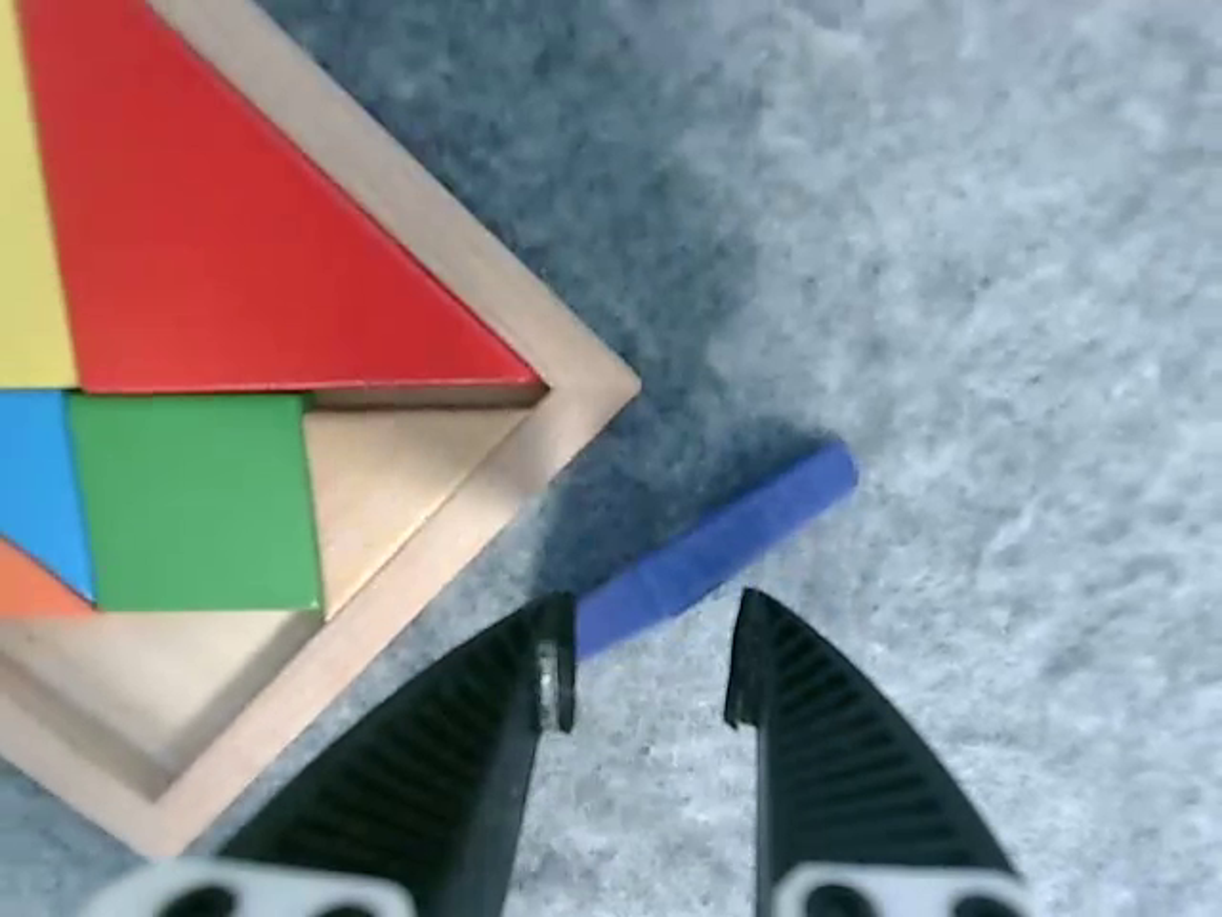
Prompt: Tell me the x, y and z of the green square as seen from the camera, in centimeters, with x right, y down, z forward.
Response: -6.7, 0.3, 13.2

